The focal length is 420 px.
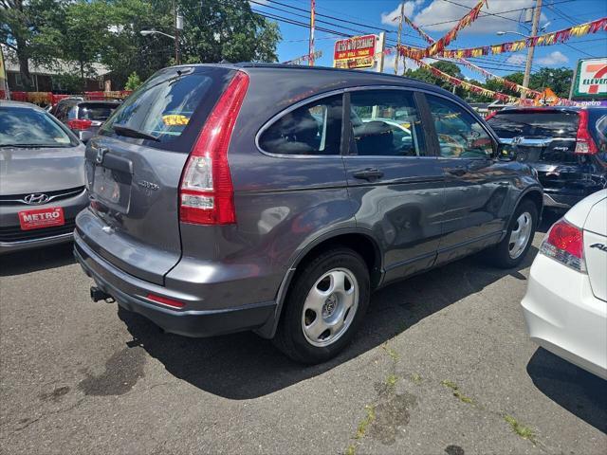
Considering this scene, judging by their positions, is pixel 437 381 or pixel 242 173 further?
pixel 437 381

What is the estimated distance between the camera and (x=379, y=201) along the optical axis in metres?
2.79

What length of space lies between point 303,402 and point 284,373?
30 cm

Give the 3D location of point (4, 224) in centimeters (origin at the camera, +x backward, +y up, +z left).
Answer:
(-392, 3, 278)

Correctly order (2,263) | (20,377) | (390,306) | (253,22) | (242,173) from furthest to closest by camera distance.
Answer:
(253,22)
(2,263)
(390,306)
(20,377)
(242,173)

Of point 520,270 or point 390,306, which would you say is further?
point 520,270

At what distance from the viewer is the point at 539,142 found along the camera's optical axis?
19.0 ft

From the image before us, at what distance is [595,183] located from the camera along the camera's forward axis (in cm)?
561

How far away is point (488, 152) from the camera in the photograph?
13.1 ft

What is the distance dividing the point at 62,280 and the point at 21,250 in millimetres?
509

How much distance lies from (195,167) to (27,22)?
1551 inches

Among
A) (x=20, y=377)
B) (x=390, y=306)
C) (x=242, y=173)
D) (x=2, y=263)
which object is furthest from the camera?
(x=2, y=263)

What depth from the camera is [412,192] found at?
9.95ft

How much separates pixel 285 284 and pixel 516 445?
1.45 metres

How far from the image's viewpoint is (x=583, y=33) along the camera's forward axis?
475 inches

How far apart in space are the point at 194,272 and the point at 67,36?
124 ft

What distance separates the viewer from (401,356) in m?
2.93

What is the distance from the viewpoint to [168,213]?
7.16 ft

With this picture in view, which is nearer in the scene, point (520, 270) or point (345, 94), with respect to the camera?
point (345, 94)

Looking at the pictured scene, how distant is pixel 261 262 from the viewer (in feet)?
7.35

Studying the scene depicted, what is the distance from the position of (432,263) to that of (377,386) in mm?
1265

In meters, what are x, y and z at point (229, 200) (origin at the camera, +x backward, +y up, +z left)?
(-2.10, 0.13, 0.37)

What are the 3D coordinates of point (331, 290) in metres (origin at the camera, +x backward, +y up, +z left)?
(-2.70, -0.40, -0.18)
